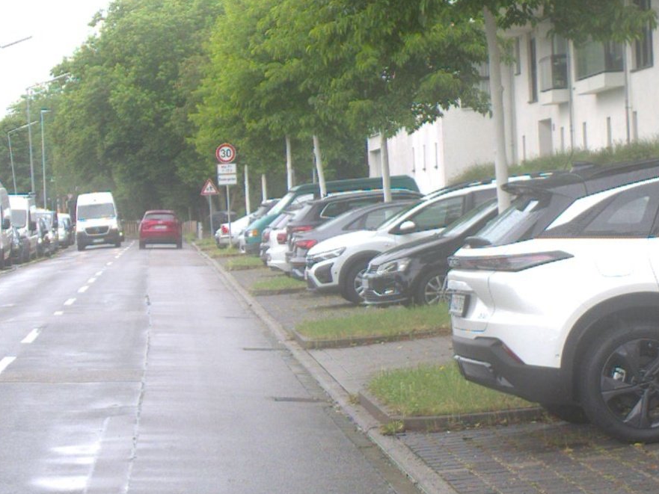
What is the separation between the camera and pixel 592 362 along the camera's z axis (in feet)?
49.1

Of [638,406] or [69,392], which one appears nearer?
[638,406]

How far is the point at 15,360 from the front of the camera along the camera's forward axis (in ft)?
85.8

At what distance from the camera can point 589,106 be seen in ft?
252

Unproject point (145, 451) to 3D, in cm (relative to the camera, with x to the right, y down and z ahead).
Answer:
(-113, 125, 1571)

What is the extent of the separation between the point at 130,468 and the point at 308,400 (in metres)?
6.25

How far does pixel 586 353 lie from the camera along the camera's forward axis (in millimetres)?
14953

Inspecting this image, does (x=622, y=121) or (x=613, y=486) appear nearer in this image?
(x=613, y=486)

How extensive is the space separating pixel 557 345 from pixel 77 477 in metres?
2.90

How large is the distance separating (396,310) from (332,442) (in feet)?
44.0

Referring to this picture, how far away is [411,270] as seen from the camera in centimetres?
3204

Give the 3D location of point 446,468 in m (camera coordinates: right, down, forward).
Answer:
(0.67, 1.28, 14.90)

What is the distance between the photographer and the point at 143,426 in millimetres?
17608

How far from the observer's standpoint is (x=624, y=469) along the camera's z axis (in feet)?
45.9

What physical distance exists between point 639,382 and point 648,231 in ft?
2.89

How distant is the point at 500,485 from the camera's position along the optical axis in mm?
13734

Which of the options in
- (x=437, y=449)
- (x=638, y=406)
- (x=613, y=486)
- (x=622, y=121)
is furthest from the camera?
(x=622, y=121)

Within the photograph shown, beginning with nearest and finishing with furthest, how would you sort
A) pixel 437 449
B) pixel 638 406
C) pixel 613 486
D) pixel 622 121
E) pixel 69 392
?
pixel 613 486
pixel 638 406
pixel 437 449
pixel 69 392
pixel 622 121

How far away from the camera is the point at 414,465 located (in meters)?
15.3

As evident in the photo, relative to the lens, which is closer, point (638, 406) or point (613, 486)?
point (613, 486)

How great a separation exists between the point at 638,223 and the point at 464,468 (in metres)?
1.78

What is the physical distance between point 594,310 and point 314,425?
3814 mm

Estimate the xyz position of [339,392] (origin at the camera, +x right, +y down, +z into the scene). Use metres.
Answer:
(0.09, 1.25, 22.17)
